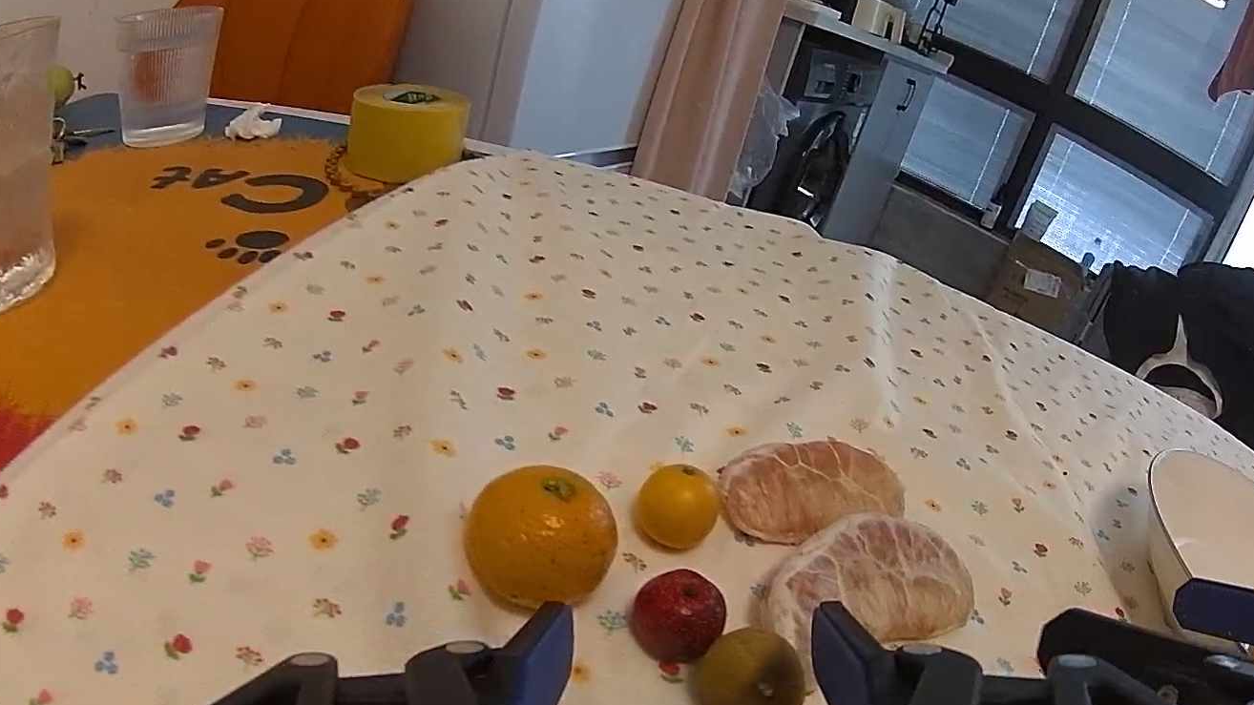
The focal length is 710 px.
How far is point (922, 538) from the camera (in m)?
0.228
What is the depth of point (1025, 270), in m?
2.240
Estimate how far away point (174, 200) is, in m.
0.309
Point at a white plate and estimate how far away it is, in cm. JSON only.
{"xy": [1215, 524], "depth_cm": 31.5}
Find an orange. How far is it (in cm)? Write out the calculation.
Location: (541, 532)
Opposite edges: (464, 545), (615, 526)
Apparent span = √((615 − 464)² + (545 − 526)²) = 152 px
Physical span ≈ 4.0 cm
Depth = focal length × physical span ÷ apparent span = 710 × 4.0 ÷ 152 = 18.7 cm
